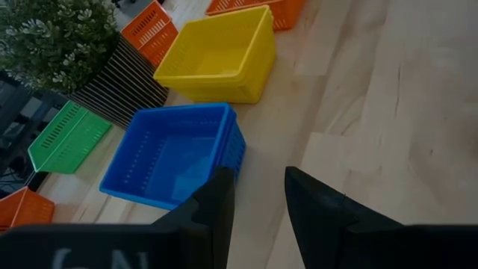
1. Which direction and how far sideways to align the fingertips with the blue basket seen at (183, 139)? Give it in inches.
3.7 inches left, roughly.
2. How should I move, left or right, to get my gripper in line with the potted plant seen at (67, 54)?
I'd say left.
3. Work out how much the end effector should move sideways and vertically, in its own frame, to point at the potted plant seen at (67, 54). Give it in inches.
Move 9.1 inches left and 1.9 inches up.
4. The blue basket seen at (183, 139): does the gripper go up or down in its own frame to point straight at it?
It's down.
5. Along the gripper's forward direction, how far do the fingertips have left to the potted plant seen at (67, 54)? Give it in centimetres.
22.3 centimetres more.
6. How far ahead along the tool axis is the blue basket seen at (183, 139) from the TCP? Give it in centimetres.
Close to 23.1 centimetres.
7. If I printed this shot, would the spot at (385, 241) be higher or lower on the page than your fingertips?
In the shot, the spot at (385, 241) appears lower than the fingertips.
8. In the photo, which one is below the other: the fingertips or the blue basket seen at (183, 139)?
The fingertips appear below the blue basket seen at (183, 139) in the photo.
